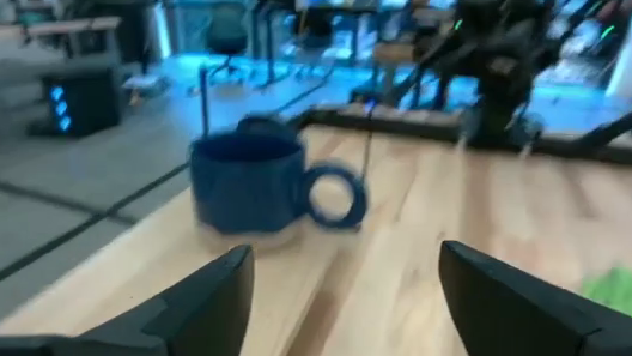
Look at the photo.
does the gripper's pointing line pass within 3 centimetres of the blue mug seen at (263, 188)
Yes or no?
no
How far does the blue mug seen at (263, 188) lie from the point of view of this shot (cm)?
32.2
